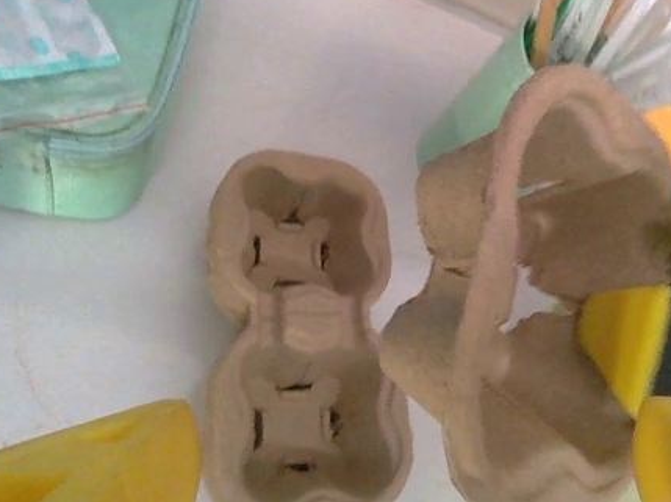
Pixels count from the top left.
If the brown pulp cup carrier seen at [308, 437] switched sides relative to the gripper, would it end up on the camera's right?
yes
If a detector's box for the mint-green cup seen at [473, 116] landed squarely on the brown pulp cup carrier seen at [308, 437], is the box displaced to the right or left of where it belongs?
left
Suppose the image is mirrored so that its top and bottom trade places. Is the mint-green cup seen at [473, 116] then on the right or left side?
right
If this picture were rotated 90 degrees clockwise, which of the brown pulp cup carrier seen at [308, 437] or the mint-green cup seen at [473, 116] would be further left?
the brown pulp cup carrier
